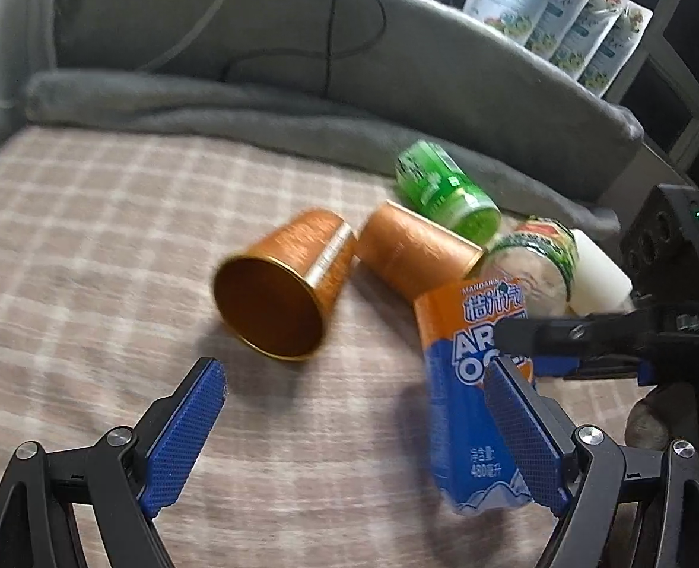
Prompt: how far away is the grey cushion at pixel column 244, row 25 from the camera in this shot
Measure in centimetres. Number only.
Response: 28.9

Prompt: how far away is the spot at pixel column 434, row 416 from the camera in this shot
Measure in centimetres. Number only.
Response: 18.2

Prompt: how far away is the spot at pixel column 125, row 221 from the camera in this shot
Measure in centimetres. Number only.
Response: 23.9

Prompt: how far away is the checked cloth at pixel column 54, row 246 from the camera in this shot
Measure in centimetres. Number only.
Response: 20.1

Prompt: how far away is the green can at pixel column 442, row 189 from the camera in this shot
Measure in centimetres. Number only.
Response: 32.6

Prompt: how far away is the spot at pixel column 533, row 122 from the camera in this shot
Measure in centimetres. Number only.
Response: 40.0

